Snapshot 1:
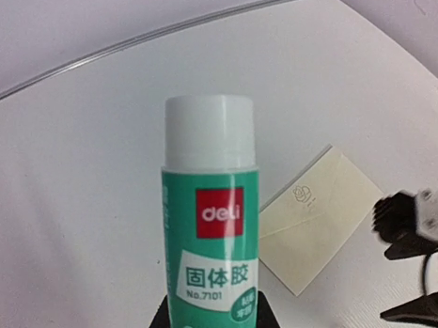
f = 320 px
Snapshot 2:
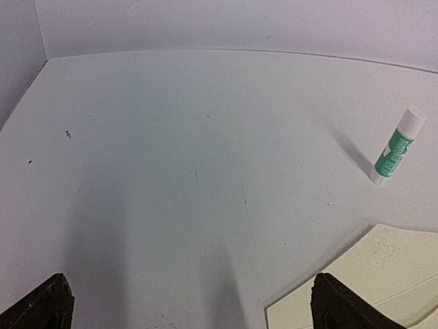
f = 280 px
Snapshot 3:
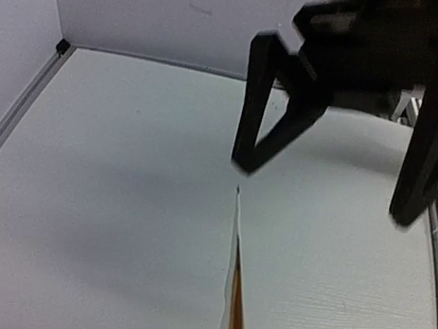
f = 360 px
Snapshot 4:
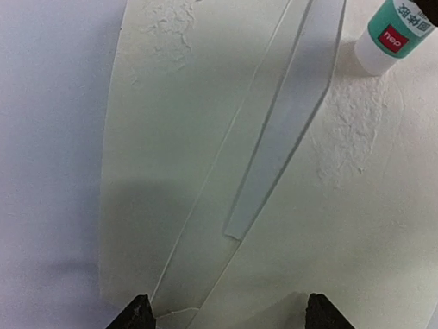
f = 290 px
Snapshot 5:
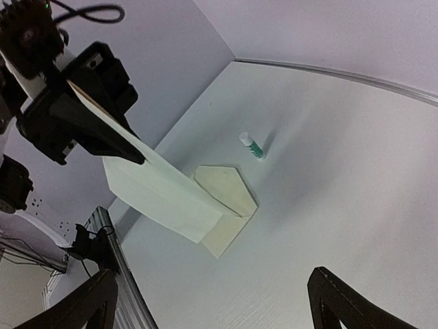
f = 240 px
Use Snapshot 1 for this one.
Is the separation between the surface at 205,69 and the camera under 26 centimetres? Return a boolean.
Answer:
false
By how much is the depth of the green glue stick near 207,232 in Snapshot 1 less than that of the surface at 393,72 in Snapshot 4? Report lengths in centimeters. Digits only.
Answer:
5
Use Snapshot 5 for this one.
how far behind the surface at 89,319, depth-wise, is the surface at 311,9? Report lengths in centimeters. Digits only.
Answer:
33
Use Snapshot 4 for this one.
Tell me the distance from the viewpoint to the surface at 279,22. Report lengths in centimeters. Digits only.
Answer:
11
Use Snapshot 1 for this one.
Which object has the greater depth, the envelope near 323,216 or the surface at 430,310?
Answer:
envelope near 323,216
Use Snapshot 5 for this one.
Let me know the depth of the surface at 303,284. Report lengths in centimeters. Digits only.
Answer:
32
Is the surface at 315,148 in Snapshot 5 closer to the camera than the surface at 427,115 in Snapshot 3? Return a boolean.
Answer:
false
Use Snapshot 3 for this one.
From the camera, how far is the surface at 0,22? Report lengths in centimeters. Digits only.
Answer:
50
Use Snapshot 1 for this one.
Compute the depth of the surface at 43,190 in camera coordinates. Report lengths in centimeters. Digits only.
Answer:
39
